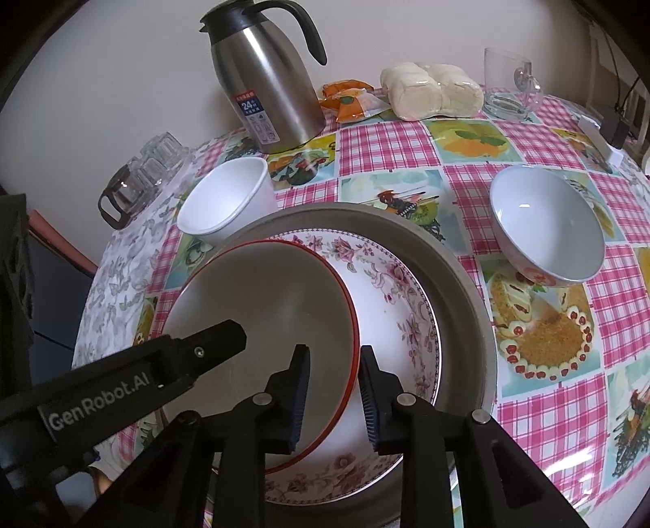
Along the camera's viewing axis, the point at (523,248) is 163 mm out.
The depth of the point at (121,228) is 424 mm.
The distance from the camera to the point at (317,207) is 183 mm.
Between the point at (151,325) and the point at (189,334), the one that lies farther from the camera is the point at (151,325).
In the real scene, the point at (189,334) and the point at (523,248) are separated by 260 mm, point to point.
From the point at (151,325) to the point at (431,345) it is 325 mm.
